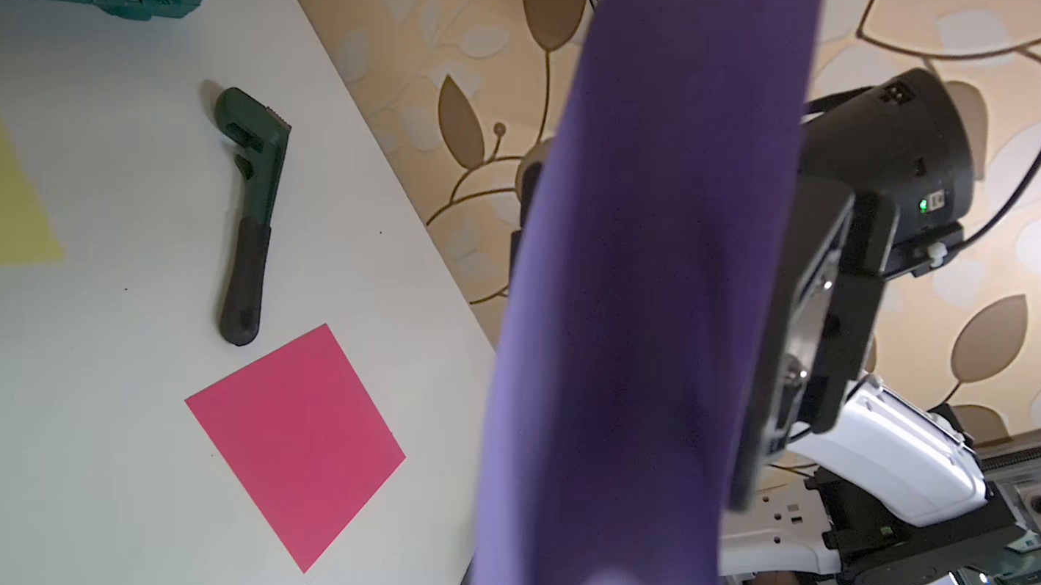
Q1. How much is the width of the paper at 291,421 (mm)? No need to be exact. Answer in JSON.
A1. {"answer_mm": 135}

Q2. what depth is the paper at 291,421 at
Measure in mm. No need to be exact. Answer in JSON.
A2. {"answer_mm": 398}

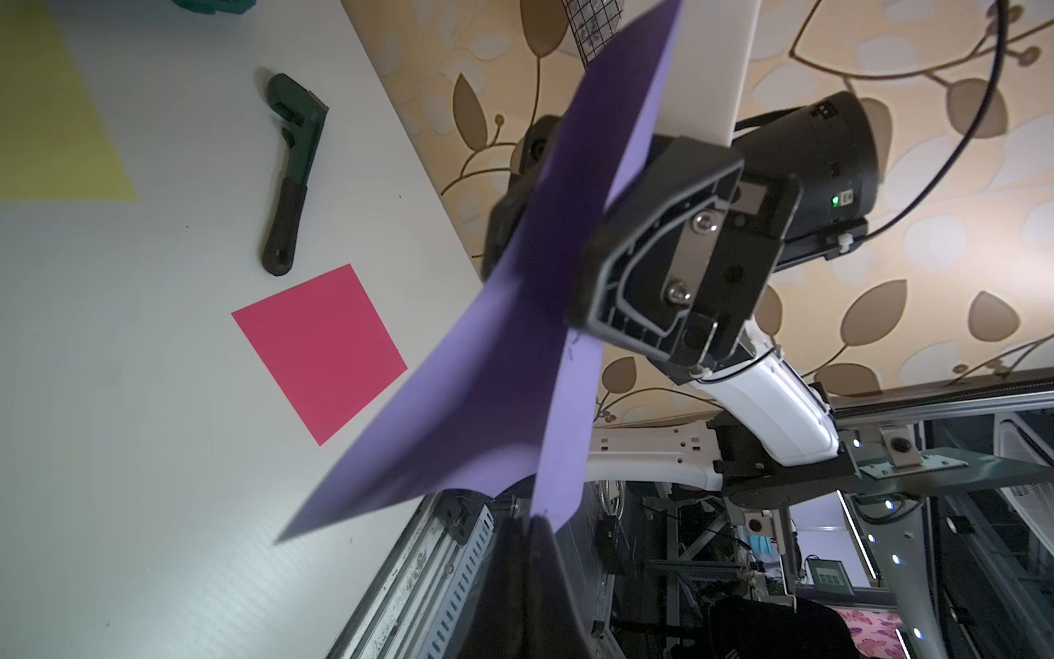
Q3. what depth is the paper at 316,333 at
Measure in mm. No need to be exact. Answer in JSON.
A3. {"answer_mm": 400}

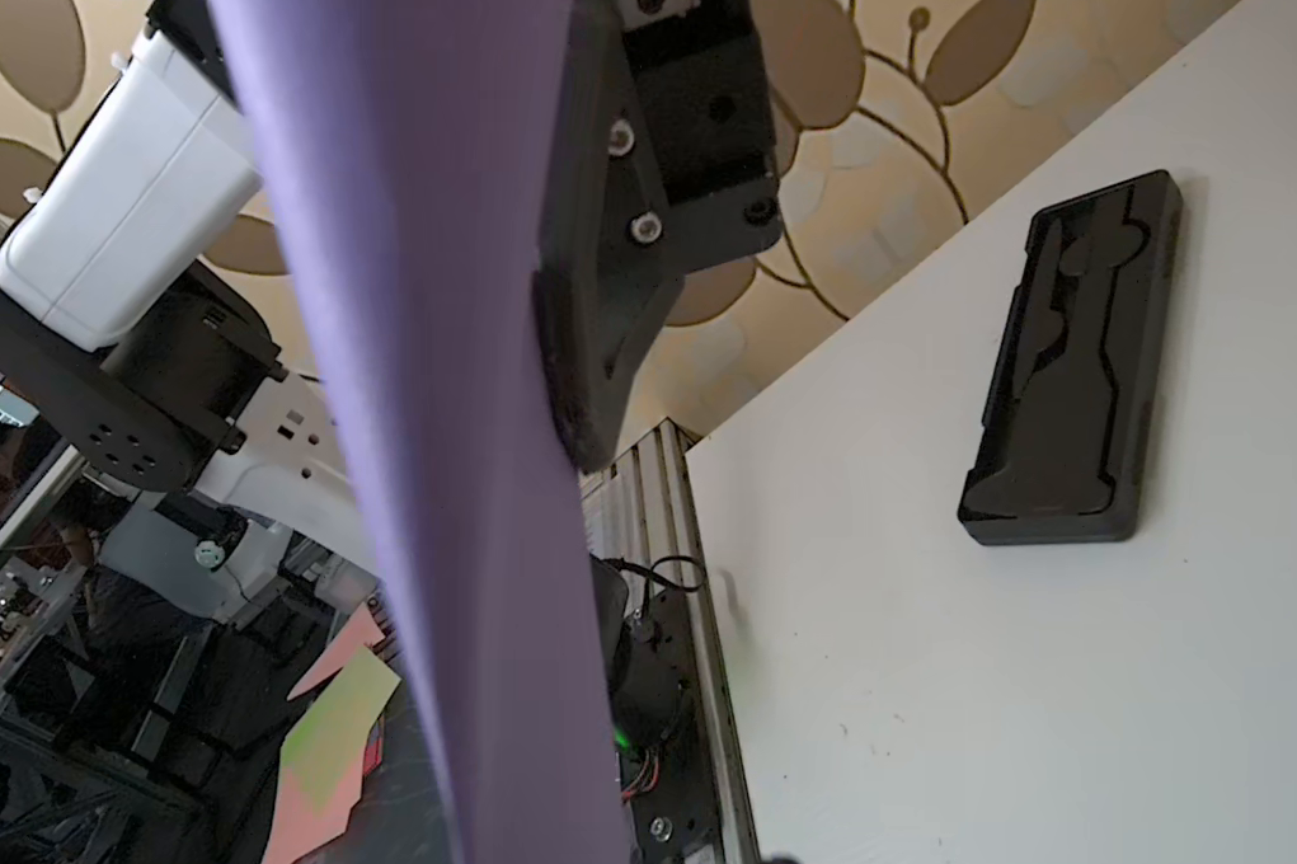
Q4. what depth is the black tray at
Measure in mm. No need to be exact. Answer in JSON.
A4. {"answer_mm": 468}

